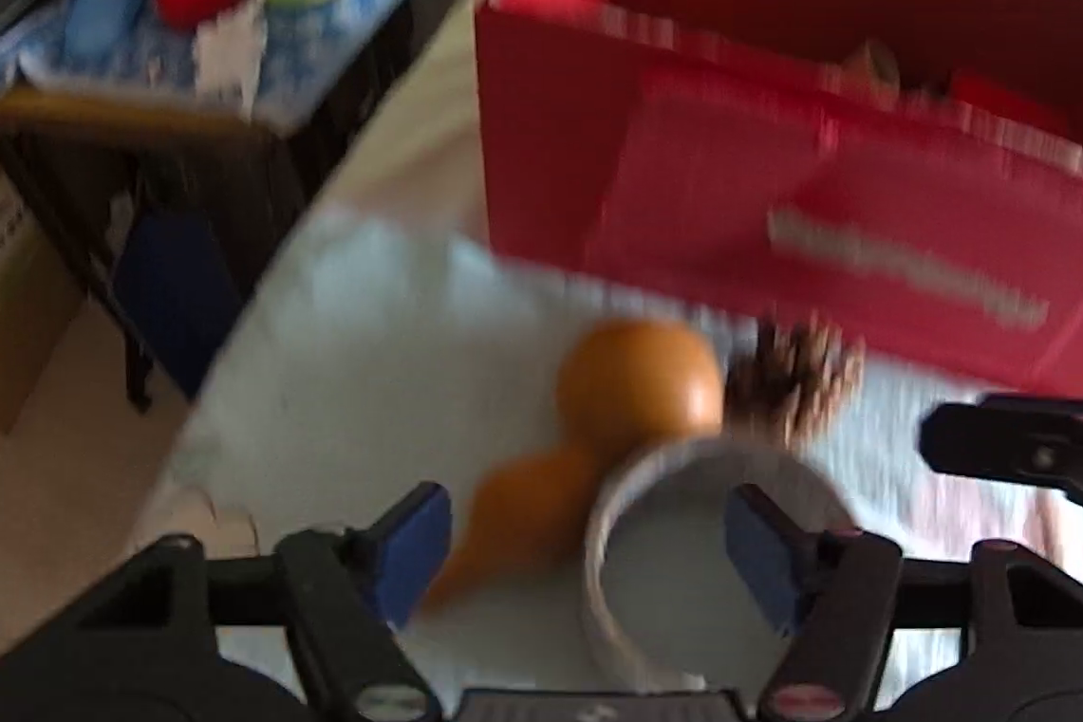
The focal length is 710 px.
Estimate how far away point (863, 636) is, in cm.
7.1
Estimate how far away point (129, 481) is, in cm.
100.4
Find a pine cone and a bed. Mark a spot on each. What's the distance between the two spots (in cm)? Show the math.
Pine cone: at (791, 374), depth ≈ 23.8 cm
Bed: at (354, 350), depth ≈ 28.2 cm
Difference in the image plane ≈ 16.9 cm
Depth difference = 28.2 − 23.8 = 4.4 cm
Total distance = √(difference in the image plane² + depth difference²) = √(16.9² + 4.4²) = 17.5 cm
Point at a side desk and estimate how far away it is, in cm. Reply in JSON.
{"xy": [136, 108], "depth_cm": 40.0}
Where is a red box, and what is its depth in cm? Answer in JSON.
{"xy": [857, 227], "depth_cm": 23.7}
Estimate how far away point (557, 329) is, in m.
0.294
